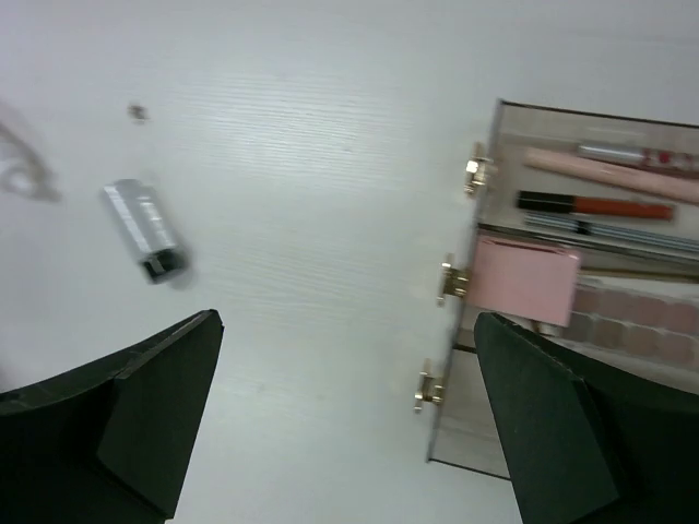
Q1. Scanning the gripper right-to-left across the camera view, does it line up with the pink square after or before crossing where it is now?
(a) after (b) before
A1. b

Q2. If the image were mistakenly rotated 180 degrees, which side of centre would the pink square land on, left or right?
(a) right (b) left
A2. b

